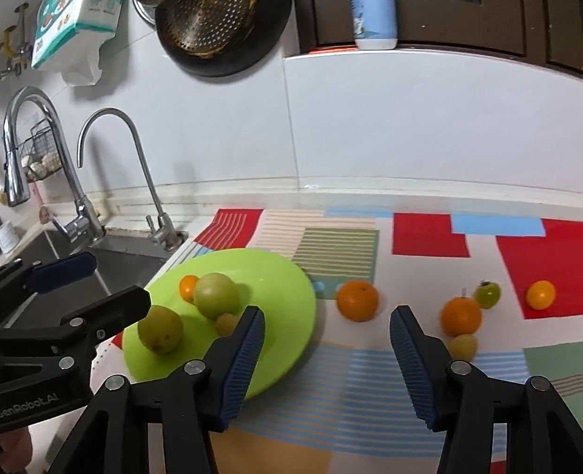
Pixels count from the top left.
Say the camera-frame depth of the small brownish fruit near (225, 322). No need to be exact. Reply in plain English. The estimated depth of the small brownish fruit near (225, 322) from the camera is 10 inches.
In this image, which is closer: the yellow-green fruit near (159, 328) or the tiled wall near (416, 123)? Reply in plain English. Between the yellow-green fruit near (159, 328) and the tiled wall near (416, 123), the one that comes first in depth is the yellow-green fruit.
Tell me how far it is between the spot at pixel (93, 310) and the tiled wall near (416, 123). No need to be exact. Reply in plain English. The direct distance between the spot at pixel (93, 310) and the tiled wall near (416, 123) works out to 16 inches.
